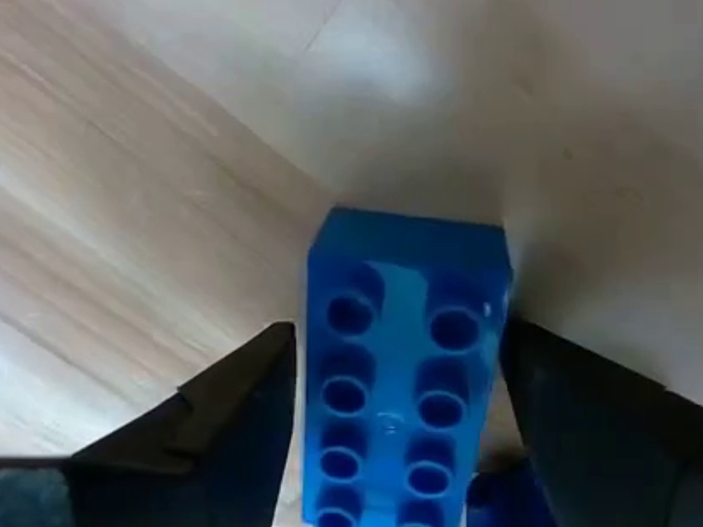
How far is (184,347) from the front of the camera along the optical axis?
118 mm

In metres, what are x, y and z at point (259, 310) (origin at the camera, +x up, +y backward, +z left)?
(-0.009, -0.110, 0.018)

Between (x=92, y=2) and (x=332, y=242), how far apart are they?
0.179 ft

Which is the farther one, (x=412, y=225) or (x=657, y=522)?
(x=412, y=225)

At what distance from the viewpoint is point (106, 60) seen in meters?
0.09

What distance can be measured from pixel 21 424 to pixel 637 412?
0.457 feet

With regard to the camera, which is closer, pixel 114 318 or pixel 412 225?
pixel 412 225

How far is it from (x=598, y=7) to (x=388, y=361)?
0.06m

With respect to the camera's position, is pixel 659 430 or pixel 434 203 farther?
pixel 434 203

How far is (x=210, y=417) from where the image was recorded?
6.7cm

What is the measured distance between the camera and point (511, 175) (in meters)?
0.09

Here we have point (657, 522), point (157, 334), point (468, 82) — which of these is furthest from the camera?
point (157, 334)

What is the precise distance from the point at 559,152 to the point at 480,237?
18 millimetres

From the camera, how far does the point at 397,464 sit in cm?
10.3

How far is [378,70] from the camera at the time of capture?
0.280 feet

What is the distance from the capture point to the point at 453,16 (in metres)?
0.08

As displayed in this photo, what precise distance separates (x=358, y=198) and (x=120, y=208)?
46mm

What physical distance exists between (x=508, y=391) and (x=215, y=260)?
64mm

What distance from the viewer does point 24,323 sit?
0.399 feet

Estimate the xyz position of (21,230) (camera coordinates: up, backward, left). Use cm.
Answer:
(0.7, -11.0, 6.7)

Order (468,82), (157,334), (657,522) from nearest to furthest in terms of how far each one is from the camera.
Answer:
(657,522) → (468,82) → (157,334)

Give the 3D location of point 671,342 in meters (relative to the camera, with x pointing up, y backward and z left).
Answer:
(-0.014, -0.100, -0.058)

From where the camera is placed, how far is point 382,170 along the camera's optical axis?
93 mm
